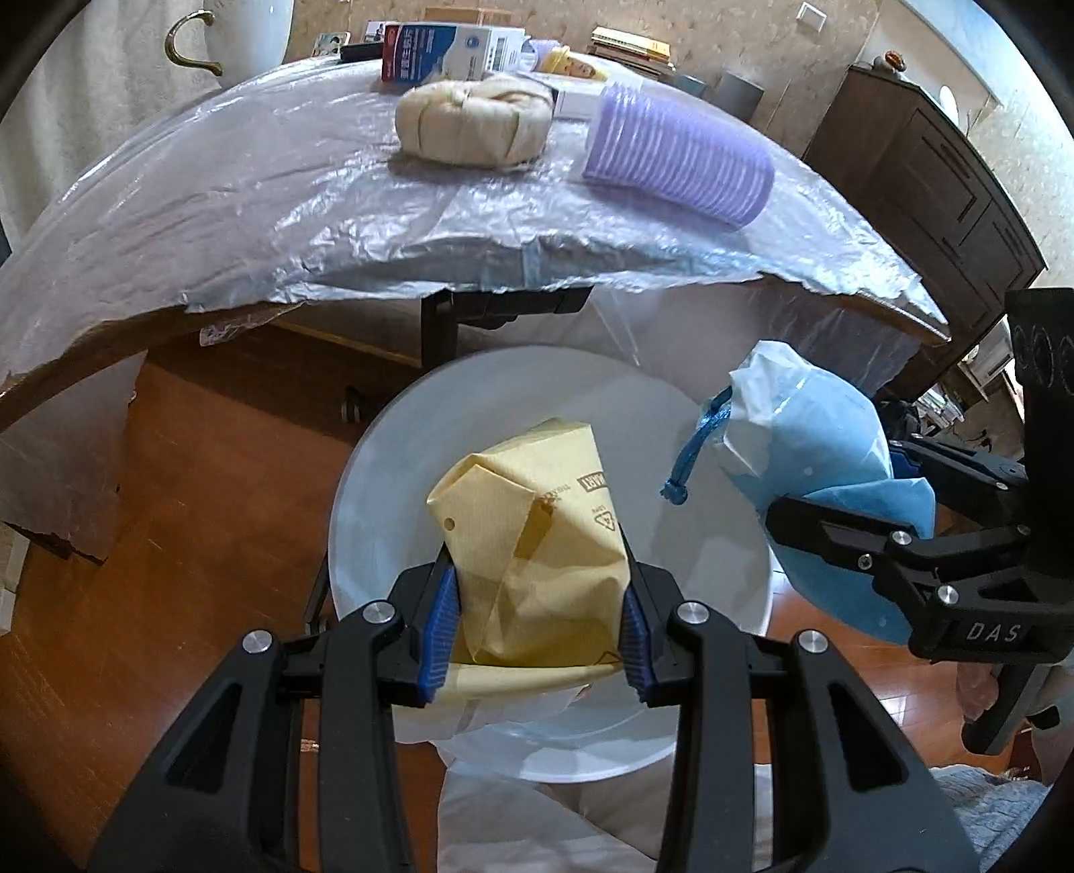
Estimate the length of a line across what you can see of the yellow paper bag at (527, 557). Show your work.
True span ≈ 4.2 cm
Edges: (457, 567), (623, 544)
Apparent span = √((623 − 457)² + (567 − 544)²) = 168 px
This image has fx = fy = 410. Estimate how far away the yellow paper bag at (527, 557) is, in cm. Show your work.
Distance = focal length × true span / apparent span = 410 × 4.2 / 168 = 10.2 cm
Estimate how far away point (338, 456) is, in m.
0.957
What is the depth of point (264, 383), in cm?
101.2
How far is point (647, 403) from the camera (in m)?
0.295
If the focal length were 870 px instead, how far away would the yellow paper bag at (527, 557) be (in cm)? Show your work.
Distance = focal length × true span / apparent span = 870 × 4.2 / 168 = 21.8 cm
